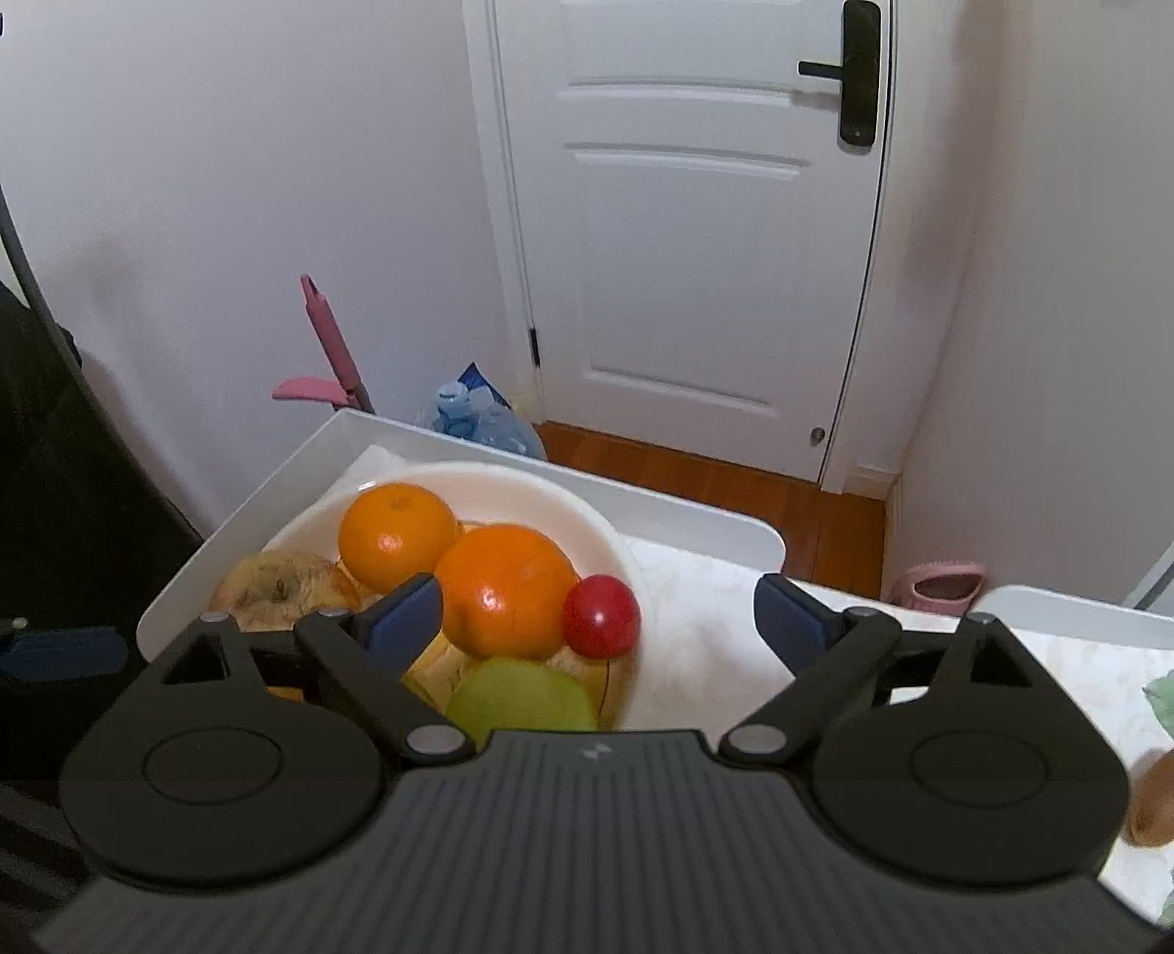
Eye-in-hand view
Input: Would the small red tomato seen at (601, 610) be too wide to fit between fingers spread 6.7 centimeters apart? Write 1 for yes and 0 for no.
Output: 0
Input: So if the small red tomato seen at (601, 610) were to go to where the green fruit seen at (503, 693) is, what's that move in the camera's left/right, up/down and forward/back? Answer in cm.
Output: left 3.2, then down 2.0, then back 3.3
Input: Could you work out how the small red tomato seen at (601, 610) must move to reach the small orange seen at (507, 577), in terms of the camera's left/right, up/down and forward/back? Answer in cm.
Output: left 3.6, then up 1.1, then forward 0.7
